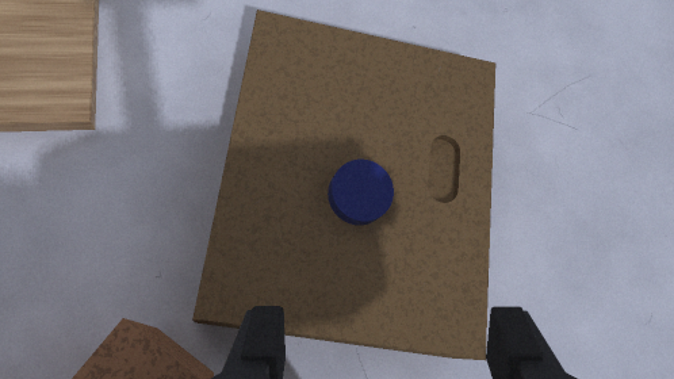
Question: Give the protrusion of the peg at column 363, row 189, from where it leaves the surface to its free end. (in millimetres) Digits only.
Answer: 9

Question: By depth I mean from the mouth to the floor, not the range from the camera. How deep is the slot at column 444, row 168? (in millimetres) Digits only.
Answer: 5

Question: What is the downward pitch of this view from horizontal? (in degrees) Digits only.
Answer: 72

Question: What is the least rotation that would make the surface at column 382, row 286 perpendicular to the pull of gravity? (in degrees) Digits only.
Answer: 0

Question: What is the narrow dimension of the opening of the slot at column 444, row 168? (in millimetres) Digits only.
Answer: 14

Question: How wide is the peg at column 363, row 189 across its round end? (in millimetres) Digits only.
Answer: 26

